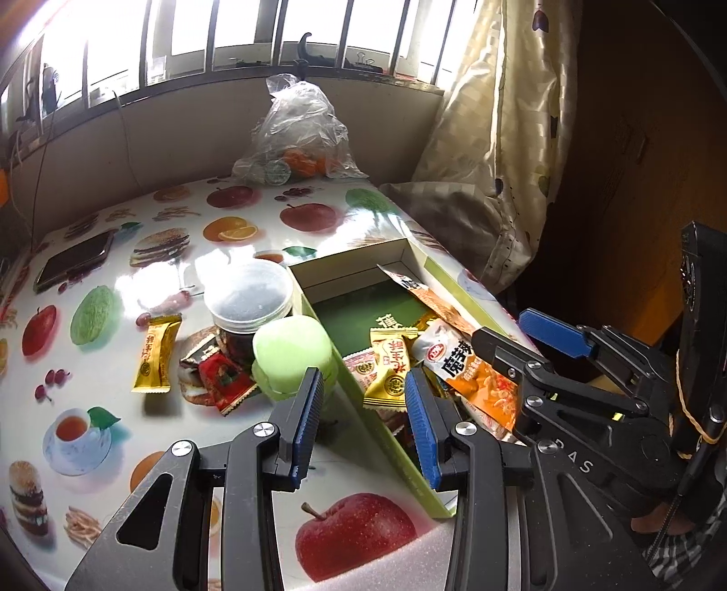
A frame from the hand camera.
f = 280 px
camera proximity the curtain near (495,136) vs the yellow candy packet near (390,368) - the yellow candy packet
camera proximity the red packet near (224,375) vs the green-lidded jar near (291,350) - the green-lidded jar
camera proximity the plastic bag near (300,136) vs the open green box near (435,268) - the open green box
camera proximity pixel (361,334) vs pixel (401,149) - pixel (361,334)
camera proximity pixel (424,223) vs pixel (188,146) - pixel (188,146)
camera proximity pixel (198,352) vs pixel (560,255) - pixel (198,352)
direct distance the red packet near (224,375)–pixel (198,352) - 3.2 cm
